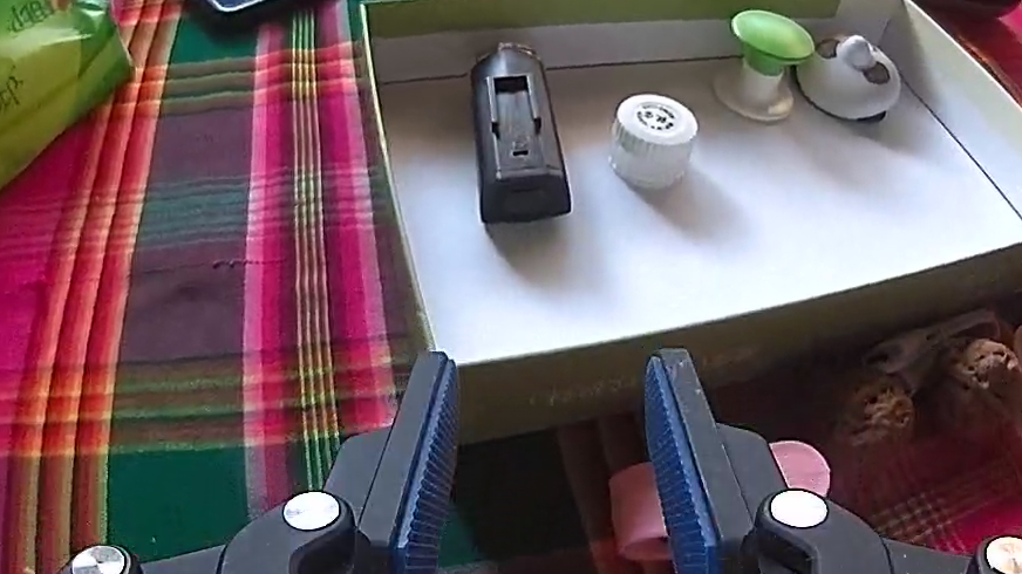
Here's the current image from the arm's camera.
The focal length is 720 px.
Prompt: Is the white round toy to the left or right of the black gadget in the image?
Response: right

Prompt: What is the depth of the white round toy relative to the shallow box seen at (787, 319), as seen from the camera: closer or farther?
Response: farther

Prompt: Someone wants to drag the white cap seen at (652, 137) to the white round toy. Do they drag it right or left in the picture?
Response: right

Prompt: To reach where the shallow box seen at (787, 319) sits, must the green knob move closer to the camera or farther from the camera?
Response: closer

Prompt: In which direction, left or right, would the green knob need to slide to be horizontally centred in this wrist-camera image?
Response: left

Prompt: For reaching the shallow box seen at (787, 319), does the white round toy go up or down in the picture?
Response: down

Prompt: Can you tell me if the black gadget is narrow enough for a gripper that opens to 60 millimetres? (yes/no)
Response: yes

Prompt: Pretend the robot grabs the shallow box seen at (787, 319) and brings it to the black gadget. Does the gripper carry it left or right in the frame?
Response: left

